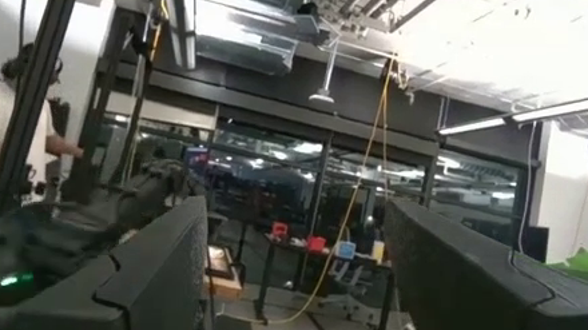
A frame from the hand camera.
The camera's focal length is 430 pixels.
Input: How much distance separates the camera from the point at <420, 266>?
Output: 0.09 m.
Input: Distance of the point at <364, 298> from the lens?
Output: 4.89 m.
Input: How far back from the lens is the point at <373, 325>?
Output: 4.81 m.
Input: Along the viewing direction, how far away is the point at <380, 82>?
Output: 5.17 m.
